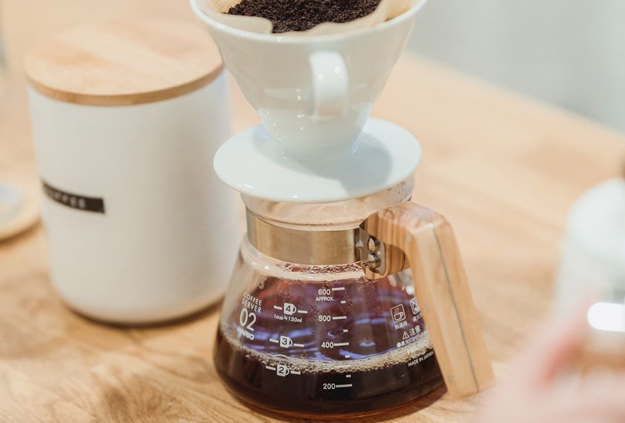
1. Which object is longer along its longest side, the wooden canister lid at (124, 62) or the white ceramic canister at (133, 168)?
The white ceramic canister
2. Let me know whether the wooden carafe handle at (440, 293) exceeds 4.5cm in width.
No
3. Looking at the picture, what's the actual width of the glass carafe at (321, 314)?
12.0cm
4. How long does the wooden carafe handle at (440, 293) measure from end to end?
9.8cm
